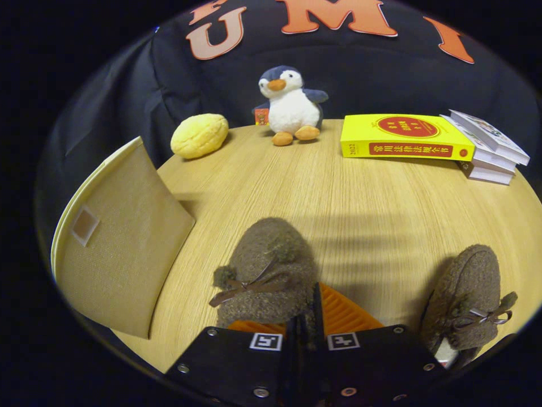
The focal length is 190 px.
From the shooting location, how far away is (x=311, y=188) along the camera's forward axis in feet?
0.924

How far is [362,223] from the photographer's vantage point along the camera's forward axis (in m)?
0.210

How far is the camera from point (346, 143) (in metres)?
0.300

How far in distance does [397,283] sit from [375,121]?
0.375m

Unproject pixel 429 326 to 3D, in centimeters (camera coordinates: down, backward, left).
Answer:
(11.6, -7.2, -12.0)

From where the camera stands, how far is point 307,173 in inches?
12.31

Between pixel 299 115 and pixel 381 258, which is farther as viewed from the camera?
pixel 299 115

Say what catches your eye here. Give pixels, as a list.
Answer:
- storage box (119, 238)

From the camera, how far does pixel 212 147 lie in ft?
1.534

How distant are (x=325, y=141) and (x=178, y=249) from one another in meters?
0.382

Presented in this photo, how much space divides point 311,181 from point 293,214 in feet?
0.263

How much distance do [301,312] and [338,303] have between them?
0.082 feet

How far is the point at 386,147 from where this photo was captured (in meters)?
0.269

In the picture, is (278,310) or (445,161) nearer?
(278,310)

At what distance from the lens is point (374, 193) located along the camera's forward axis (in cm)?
24.0

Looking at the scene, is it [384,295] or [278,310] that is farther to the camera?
[384,295]

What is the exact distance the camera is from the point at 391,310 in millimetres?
124

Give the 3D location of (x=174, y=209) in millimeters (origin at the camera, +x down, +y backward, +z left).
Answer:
(8, -249, 144)
